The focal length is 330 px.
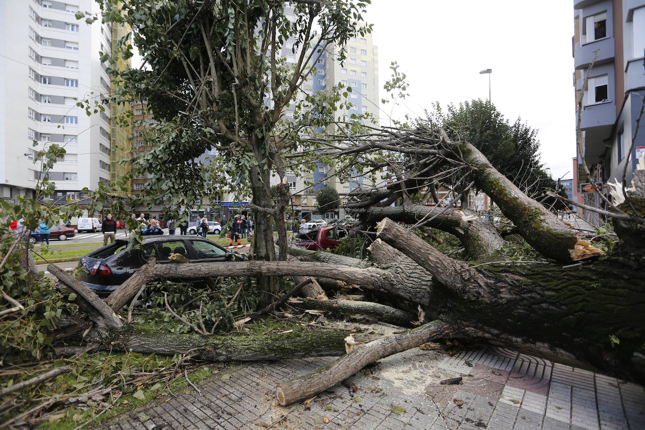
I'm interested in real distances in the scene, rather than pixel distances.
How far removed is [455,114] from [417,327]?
19.3 metres

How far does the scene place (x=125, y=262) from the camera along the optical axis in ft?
19.6

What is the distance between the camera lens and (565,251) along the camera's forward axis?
3572 mm

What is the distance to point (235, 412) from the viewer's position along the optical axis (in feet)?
9.74

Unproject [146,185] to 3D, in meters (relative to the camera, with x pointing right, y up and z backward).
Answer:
(-2.51, 0.42, -4.71)

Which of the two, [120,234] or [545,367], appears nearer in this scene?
[545,367]

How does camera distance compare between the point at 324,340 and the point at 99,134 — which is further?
the point at 99,134

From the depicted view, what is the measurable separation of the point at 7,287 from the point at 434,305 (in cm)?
461

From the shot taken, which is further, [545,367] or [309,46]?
[309,46]

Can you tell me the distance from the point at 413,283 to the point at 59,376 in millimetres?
4275

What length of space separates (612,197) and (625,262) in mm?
768

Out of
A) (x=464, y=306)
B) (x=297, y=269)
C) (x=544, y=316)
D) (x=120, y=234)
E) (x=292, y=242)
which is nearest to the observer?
(x=544, y=316)

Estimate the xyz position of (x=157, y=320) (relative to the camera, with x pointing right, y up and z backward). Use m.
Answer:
(-2.44, -1.57, -4.89)

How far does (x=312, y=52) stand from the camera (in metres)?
5.62

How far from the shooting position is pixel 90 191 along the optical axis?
3873 mm

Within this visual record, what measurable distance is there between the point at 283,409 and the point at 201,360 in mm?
1445

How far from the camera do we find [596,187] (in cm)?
276

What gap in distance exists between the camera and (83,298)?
402cm

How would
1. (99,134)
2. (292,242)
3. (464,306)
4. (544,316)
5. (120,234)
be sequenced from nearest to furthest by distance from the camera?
(544,316) < (464,306) < (292,242) < (120,234) < (99,134)

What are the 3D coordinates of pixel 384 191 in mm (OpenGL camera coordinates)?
(1371, 516, -7336)

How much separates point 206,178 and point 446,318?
5.68 meters

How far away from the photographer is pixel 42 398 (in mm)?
2678

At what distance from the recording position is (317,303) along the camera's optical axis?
17.7 feet
